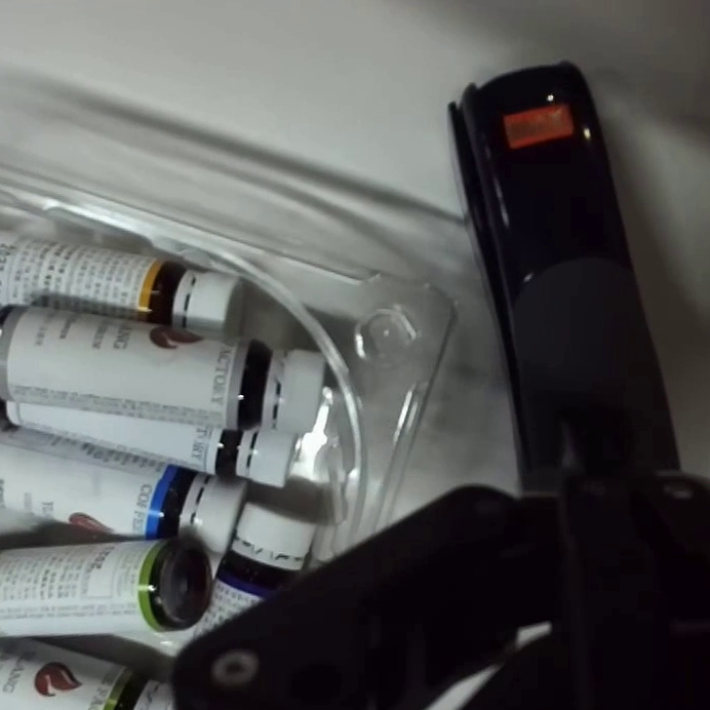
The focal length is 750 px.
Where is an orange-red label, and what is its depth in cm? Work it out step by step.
Pixel: (544, 124)
Edges: (506, 133), (571, 117)
Size in pixels = sqrt((571 - 506)**2 + (133 - 117)**2) = 67 px
Real size ~ 1.5 cm
Distance from the camera = focal length * real size / size in pixels = 750 * 1.5 / 67 = 16.8 cm
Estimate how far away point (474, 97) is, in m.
0.175
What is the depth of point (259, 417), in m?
0.191
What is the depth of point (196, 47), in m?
0.207
